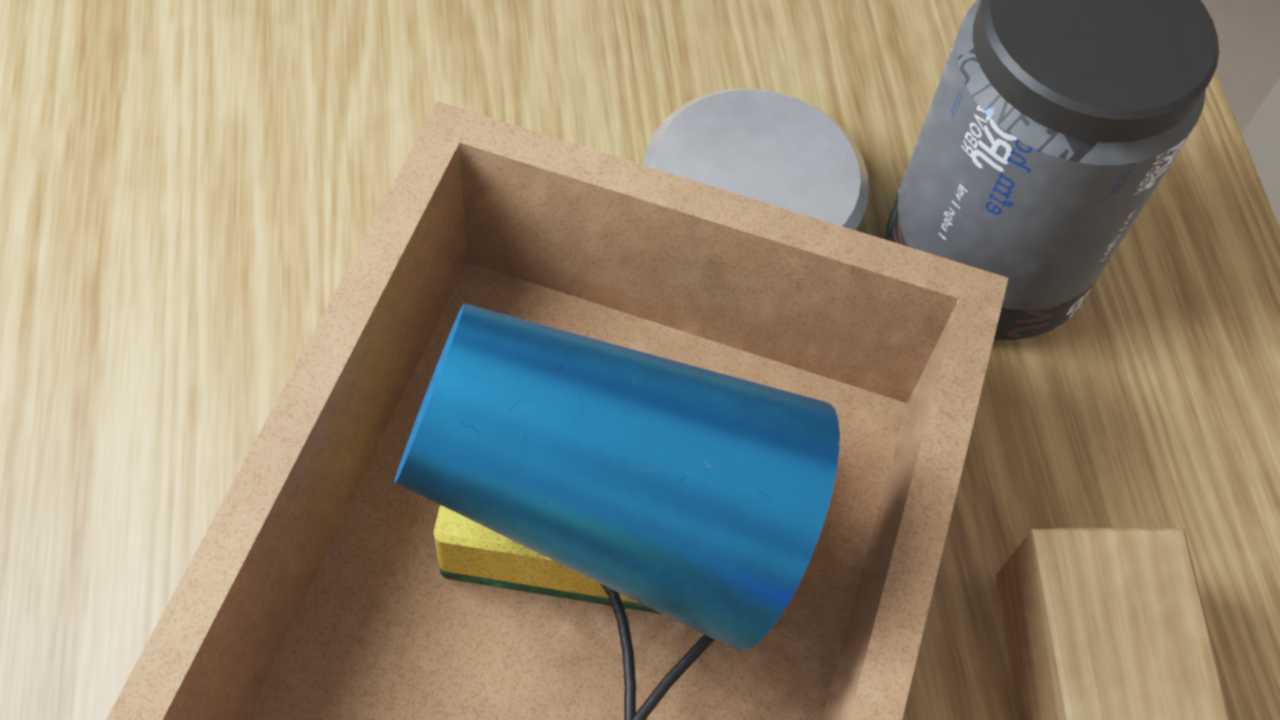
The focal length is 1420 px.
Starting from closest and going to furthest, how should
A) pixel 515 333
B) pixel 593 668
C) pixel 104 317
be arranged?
pixel 515 333
pixel 593 668
pixel 104 317

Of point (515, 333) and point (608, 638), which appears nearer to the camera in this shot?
point (515, 333)

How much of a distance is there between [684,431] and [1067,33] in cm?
18.1

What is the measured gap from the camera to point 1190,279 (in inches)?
22.04

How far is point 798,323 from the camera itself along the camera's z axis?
499mm

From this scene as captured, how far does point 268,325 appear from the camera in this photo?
0.521m

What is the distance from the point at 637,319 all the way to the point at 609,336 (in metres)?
0.013

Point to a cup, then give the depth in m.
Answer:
[629,468], 0.373 m

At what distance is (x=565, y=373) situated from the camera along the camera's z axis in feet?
1.241

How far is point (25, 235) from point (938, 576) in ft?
1.175

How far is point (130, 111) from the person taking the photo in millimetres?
565

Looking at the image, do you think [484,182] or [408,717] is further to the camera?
[484,182]

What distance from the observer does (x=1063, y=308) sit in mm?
522

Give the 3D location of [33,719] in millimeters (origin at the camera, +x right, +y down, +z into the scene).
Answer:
(-190, 113, 445)

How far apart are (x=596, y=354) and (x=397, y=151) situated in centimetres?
21.2

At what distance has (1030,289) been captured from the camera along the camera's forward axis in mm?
502

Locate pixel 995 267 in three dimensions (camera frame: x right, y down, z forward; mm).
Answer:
(124, -32, 495)

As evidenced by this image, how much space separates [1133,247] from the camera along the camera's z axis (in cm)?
56.6
